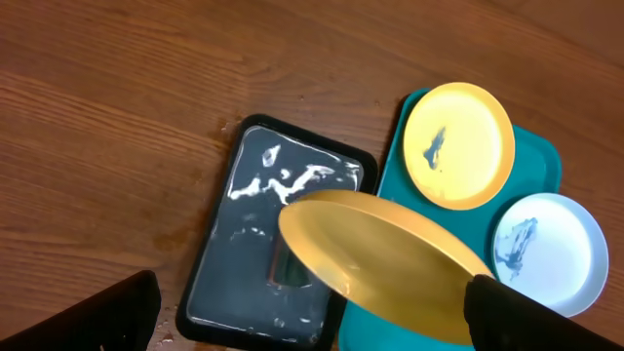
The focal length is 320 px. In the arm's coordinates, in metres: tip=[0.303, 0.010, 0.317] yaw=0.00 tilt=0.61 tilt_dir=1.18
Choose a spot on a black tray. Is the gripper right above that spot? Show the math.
Black tray: pixel (244, 243)
Where the gripper would land: (246, 226)
Offset right in the picture ≈ -0.002 m
Offset up in the picture ≈ -0.020 m
Picture right, in the arm's axes = (cos(yaw), sin(yaw)) = (cos(0.00), sin(0.00)) = (1.000, 0.000)
Picture up, in the arm's axes = (-sin(yaw), cos(yaw)) = (0.000, 1.000)
Move = offset right × picture right + offset up × picture up = -0.002 × (1.000, 0.000) + (-0.020) × (0.000, 1.000) = (-0.002, -0.020) m
Target = tip + move = (0.303, 0.010) + (-0.002, -0.020) = (0.301, -0.010) m
Distance to move = √((-0.002)² + (-0.020)²) = 0.02010 m
Lined up (within 0.02 m)? 0.02010 ≥ 0.02, so no
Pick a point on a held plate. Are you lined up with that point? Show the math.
Held plate: pixel (391, 263)
Where the gripper would land: (246, 226)
Offset right in the picture ≈ 0.111 m
Offset up in the picture ≈ -0.021 m
Picture right, in the arm's axes = (cos(yaw), sin(yaw)) = (cos(0.00), sin(0.00)) = (1.000, 0.000)
Picture up, in the arm's axes = (-sin(yaw), cos(yaw)) = (0.000, 1.000)
Move = offset right × picture right + offset up × picture up = 0.111 × (1.000, 0.000) + (-0.021) × (0.000, 1.000) = (0.111, -0.021) m
Target = tip + move = (0.303, 0.010) + (0.111, -0.021) = (0.414, -0.011) m
Distance to move = √(0.111² + (-0.021)²) = 0.113 m
Lined up (within 0.02 m)? 0.113 ≥ 0.02, so no
